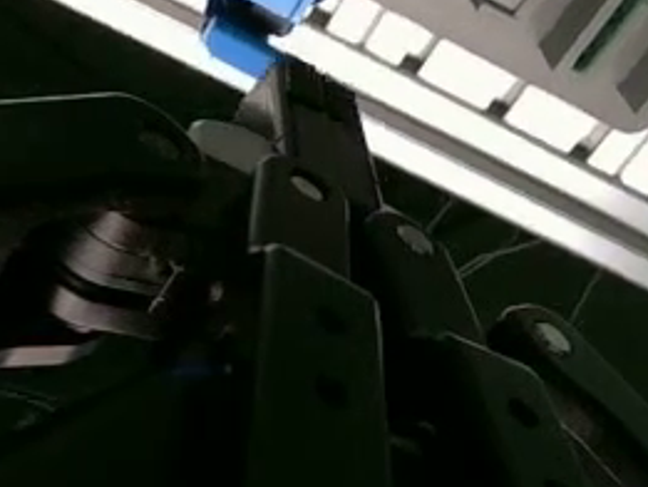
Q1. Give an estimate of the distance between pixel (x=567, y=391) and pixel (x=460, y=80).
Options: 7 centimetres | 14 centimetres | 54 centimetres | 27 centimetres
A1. 27 centimetres

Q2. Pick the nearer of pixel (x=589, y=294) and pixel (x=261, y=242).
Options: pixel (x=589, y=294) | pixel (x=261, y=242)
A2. pixel (x=261, y=242)

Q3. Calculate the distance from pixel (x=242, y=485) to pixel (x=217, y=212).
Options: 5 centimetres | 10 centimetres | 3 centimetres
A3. 5 centimetres

